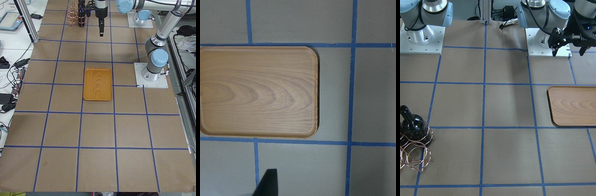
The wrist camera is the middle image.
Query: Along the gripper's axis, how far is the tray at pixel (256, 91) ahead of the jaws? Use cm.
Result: 33.1 cm
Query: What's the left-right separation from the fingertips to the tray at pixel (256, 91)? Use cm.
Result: 17.1 cm left
